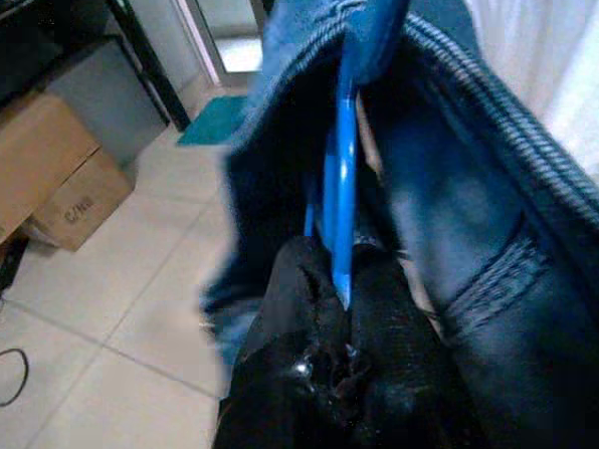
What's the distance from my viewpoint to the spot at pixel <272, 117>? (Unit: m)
About 0.087 m.

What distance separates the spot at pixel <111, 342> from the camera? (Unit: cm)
About 106.9 cm.

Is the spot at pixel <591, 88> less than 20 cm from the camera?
Nope.

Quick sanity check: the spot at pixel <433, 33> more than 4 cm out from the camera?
Yep.

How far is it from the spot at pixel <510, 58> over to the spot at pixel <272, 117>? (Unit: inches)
About 17.1 in.

